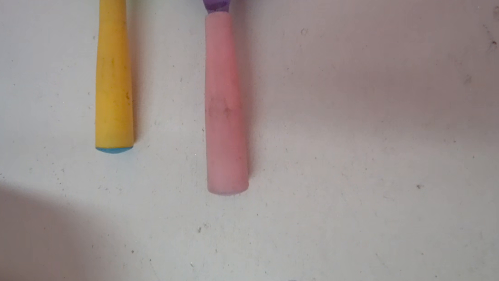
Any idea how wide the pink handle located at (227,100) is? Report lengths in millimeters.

23mm

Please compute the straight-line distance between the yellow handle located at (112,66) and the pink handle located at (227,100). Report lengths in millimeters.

85mm

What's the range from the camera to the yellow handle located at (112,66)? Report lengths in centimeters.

21cm

